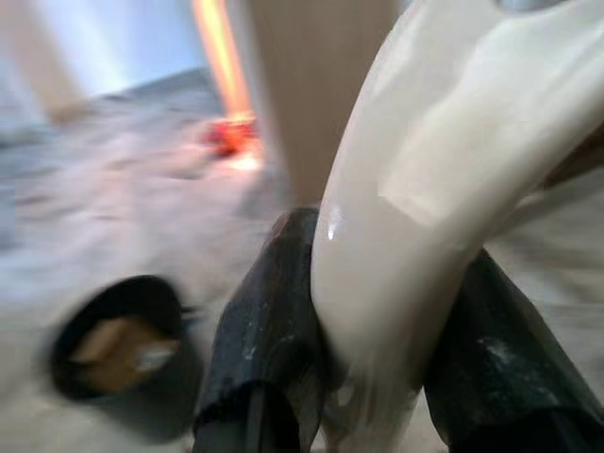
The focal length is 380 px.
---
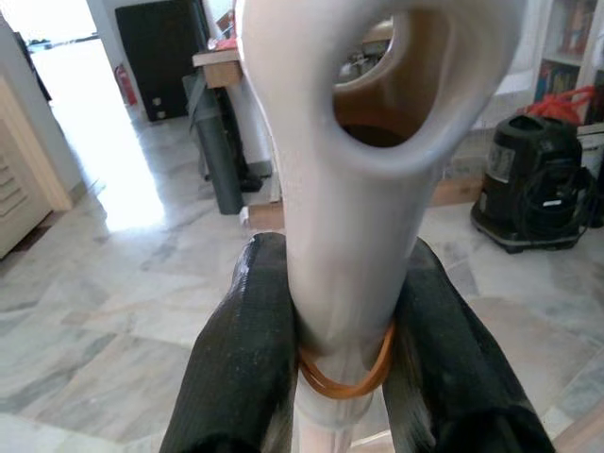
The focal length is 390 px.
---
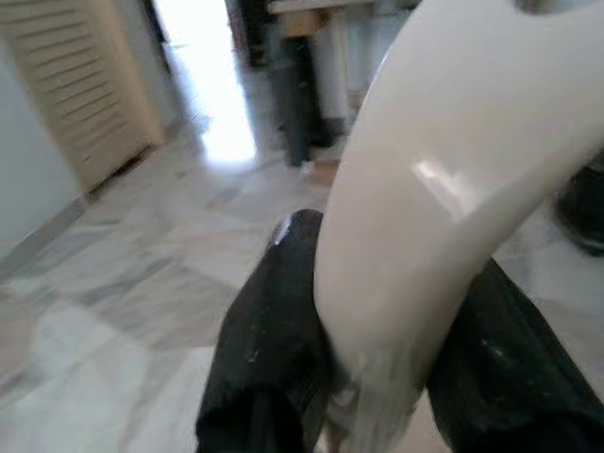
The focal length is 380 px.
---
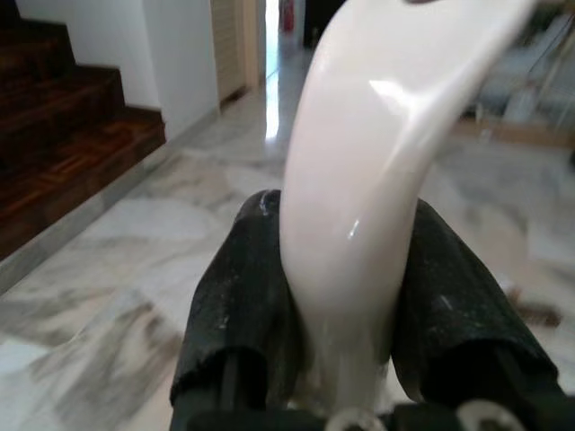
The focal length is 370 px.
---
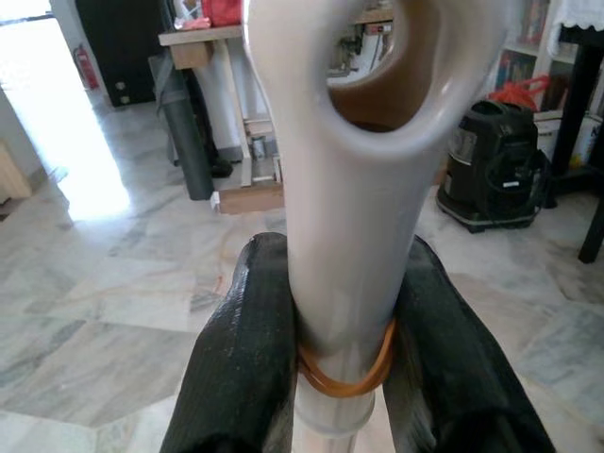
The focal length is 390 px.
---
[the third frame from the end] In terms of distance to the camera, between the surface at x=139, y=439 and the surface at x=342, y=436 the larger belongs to the surface at x=139, y=439.
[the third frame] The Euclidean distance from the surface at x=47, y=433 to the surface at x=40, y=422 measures 4.1cm.
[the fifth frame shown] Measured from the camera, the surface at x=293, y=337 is 6.3cm away.
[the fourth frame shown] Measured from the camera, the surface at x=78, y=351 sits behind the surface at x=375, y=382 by 84.4cm.
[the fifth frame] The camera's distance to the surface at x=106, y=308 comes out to 122.8cm.
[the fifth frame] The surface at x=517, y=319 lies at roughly 103.9cm from the camera.
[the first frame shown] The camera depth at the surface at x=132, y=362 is 87.7cm.
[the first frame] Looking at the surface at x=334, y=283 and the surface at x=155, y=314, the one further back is the surface at x=155, y=314.
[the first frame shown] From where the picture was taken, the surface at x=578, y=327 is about 84.1cm away.
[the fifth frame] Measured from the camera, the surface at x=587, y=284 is 112.3cm away.
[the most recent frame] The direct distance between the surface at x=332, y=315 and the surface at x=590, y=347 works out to 116.1cm.
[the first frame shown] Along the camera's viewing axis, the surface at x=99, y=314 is 85.1cm out.
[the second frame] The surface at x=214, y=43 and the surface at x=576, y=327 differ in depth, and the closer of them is the surface at x=576, y=327.
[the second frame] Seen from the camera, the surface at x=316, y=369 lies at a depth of 7.4cm.
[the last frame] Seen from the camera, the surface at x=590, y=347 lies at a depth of 94.9cm.
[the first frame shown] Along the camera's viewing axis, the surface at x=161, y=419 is 81.6cm out.
